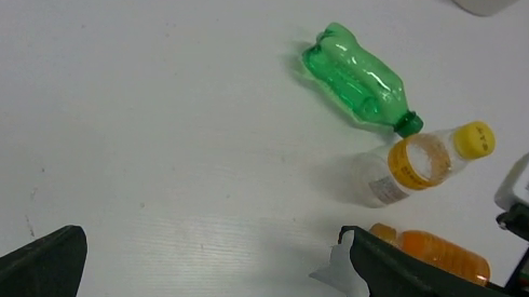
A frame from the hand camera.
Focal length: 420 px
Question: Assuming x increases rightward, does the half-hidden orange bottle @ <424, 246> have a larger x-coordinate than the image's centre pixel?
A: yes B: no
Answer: A

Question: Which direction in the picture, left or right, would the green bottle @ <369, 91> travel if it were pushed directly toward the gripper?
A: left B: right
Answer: A

